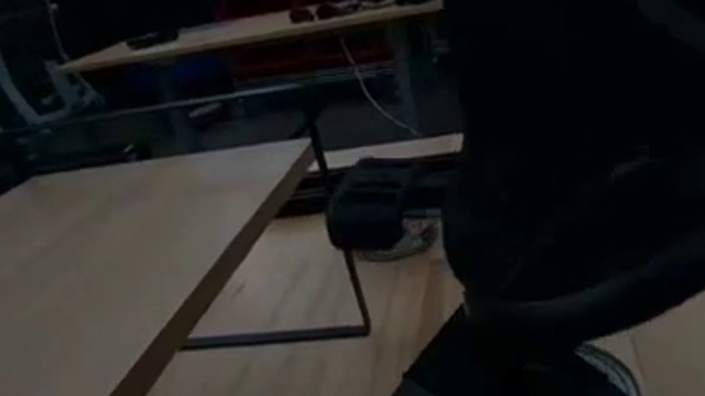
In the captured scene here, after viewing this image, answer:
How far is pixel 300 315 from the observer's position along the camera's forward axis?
470 mm

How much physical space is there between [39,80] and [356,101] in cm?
154.6

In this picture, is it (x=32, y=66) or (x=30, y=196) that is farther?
(x=32, y=66)

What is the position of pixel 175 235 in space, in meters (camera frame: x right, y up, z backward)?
(-0.078, -0.017, -0.286)

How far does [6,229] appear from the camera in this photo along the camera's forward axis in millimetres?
347

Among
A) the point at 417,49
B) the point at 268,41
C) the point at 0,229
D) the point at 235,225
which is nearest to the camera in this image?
the point at 235,225

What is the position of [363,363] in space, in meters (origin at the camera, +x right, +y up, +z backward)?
(0.008, -0.110, -0.399)

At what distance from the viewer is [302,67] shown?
3341 millimetres

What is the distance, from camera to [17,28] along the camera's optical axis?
3.140 m

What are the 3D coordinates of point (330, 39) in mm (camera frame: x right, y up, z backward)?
(-104, 819, -3234)

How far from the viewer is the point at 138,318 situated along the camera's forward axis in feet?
0.738

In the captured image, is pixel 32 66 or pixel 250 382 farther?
pixel 32 66

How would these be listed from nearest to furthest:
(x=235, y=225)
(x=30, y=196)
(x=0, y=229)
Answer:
(x=235, y=225)
(x=0, y=229)
(x=30, y=196)

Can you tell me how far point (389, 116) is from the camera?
3284 mm

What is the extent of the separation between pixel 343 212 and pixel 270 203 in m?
0.049

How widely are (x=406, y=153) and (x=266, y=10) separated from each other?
121.68 inches

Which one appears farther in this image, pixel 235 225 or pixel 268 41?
pixel 268 41

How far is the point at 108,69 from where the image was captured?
3300mm

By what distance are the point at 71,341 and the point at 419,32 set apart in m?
3.005

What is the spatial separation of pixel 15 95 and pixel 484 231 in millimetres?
3367

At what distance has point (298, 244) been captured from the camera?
583mm

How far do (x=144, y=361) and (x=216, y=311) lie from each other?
1.007 feet

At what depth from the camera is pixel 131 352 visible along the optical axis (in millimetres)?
207
